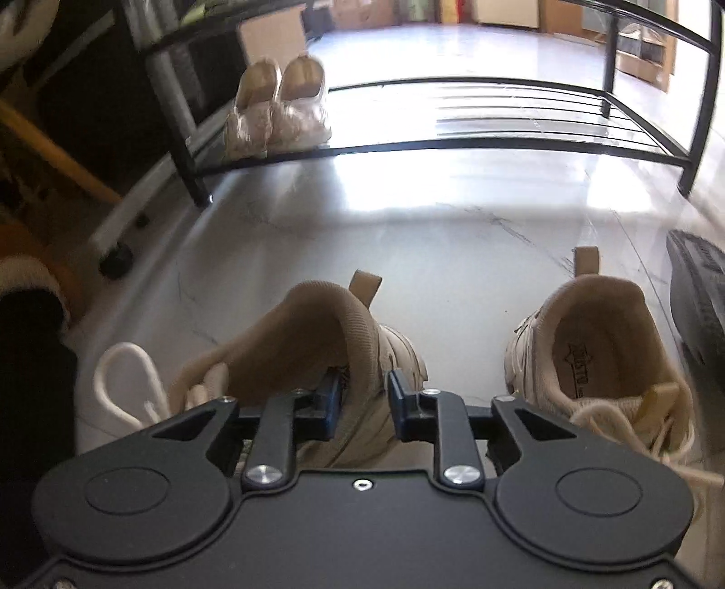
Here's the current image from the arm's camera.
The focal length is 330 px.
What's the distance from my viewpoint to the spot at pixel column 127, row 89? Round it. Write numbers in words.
Seventeen inches.
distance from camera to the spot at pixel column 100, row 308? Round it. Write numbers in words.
Sixteen inches.
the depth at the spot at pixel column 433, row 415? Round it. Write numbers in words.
Four inches.
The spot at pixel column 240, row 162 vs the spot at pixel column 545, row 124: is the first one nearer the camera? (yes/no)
Yes.
